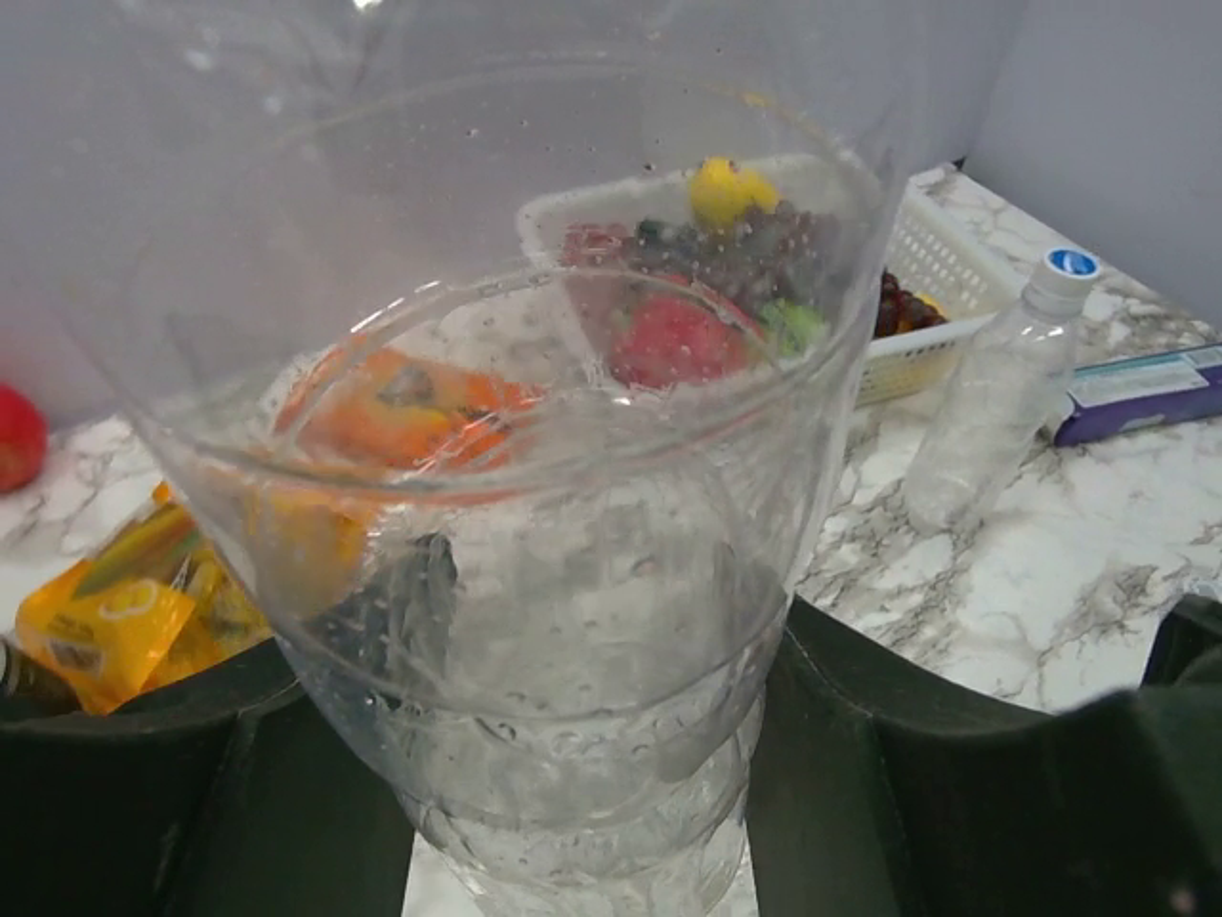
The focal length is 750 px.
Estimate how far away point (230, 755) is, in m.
0.06
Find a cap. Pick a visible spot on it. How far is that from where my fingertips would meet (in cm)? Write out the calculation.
Where the fingertips would meet: at (584, 562), depth ≈ 14.9 cm
Cap: at (1062, 277), depth ≈ 39.3 cm
Ahead = object depth - fingertip depth = 39.3 - 14.9 = 24.4 cm
Right of the fingertips ≈ 24.3 cm
Down from the fingertips ≈ -11.9 cm
Straight-line distance = √(ahead² + right² + down²) = √(24.4² + 24.3² + (-11.9)²) = 36.4 cm
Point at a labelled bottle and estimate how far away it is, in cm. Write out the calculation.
Pixel: (1016, 367)
Edges: (956, 367), (1047, 416)
Size in pixels = √((1047 - 956)² + (416 - 367)²) = 103 px
Actual size ≈ 6.0 cm
Distance = focal length · actual size / size in pixels = 750 · 6.0 / 103 = 43.7 cm
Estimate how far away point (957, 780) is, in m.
0.05
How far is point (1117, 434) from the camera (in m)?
0.61
